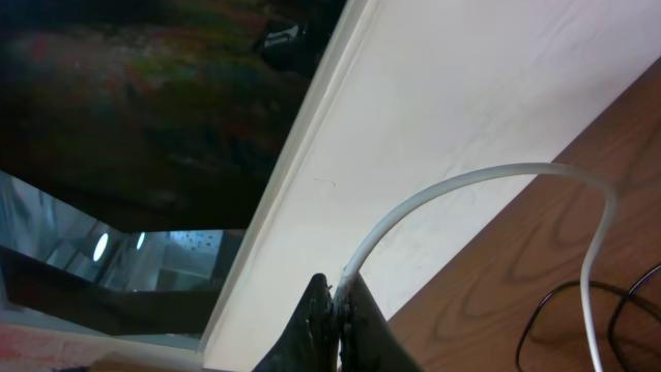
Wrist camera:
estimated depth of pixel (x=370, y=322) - 2.5 in
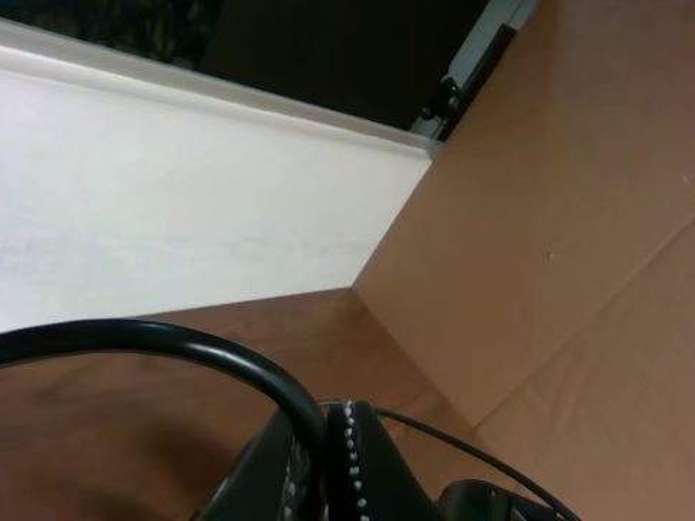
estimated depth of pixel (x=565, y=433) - 33.2 in
